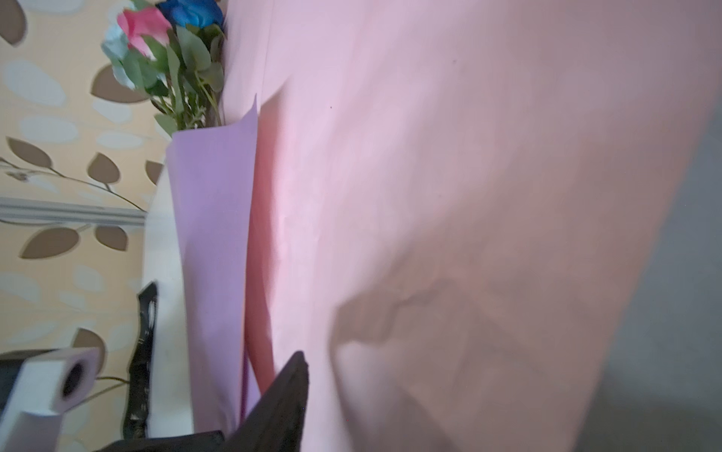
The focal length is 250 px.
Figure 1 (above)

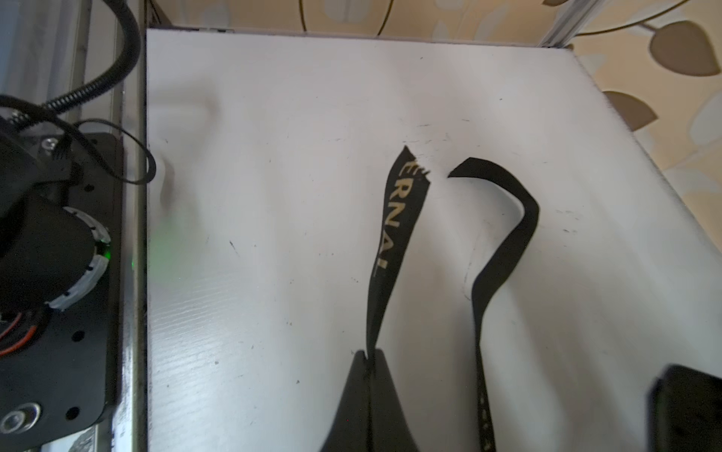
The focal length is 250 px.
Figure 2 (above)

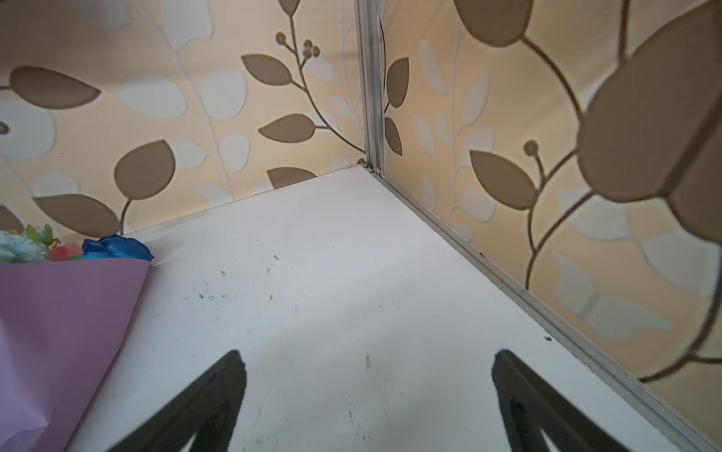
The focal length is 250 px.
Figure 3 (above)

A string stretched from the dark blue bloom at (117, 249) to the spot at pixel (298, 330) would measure 262 mm.
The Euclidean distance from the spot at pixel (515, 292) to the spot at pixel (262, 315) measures 332 mm.
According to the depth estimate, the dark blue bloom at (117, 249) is 321 mm from the camera.
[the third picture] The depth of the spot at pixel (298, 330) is 271 mm.
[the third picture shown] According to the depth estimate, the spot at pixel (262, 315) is 290 mm from the camera.
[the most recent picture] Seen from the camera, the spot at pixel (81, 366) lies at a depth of 219 mm.
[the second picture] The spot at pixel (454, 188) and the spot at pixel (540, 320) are 156 mm apart.
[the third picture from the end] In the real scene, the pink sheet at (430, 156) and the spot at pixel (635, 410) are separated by 84 mm, point to point.
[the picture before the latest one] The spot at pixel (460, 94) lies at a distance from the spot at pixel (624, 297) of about 314 mm.
